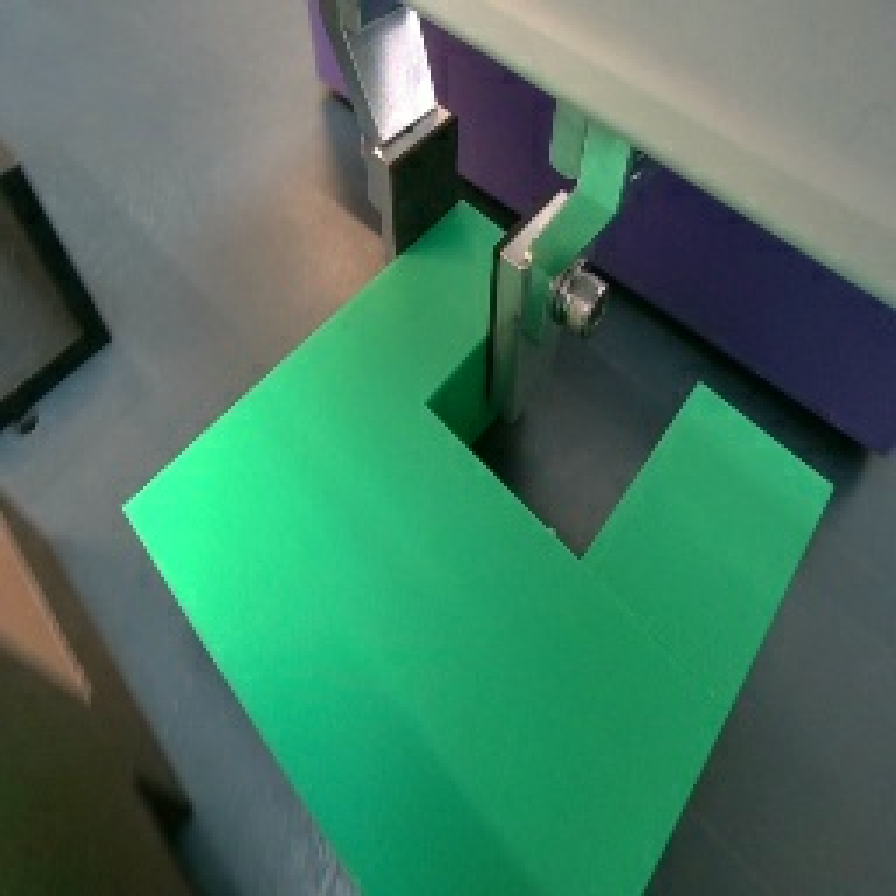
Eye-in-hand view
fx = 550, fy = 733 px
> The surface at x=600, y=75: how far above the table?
92 mm
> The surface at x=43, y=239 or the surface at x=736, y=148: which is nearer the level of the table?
The surface at x=43, y=239
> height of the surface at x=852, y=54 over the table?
102 mm
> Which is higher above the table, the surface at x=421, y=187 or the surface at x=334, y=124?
The surface at x=421, y=187
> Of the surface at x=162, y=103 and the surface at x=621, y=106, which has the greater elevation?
The surface at x=621, y=106
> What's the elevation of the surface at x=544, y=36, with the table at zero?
92 mm
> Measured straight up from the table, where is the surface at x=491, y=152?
18 mm
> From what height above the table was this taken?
130 mm
